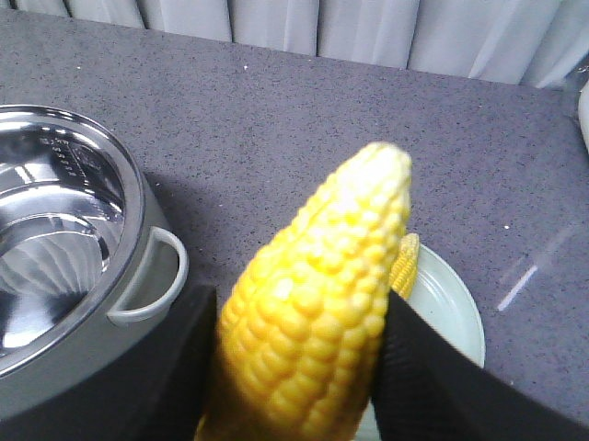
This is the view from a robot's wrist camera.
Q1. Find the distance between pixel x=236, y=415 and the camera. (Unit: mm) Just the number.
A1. 99

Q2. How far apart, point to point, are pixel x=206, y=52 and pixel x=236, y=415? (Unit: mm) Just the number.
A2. 622

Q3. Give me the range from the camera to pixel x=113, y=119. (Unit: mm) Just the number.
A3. 573

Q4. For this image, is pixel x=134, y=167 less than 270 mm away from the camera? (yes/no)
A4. No

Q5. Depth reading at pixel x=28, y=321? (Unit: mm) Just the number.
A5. 401

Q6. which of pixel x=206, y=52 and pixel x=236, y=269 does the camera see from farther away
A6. pixel x=206, y=52

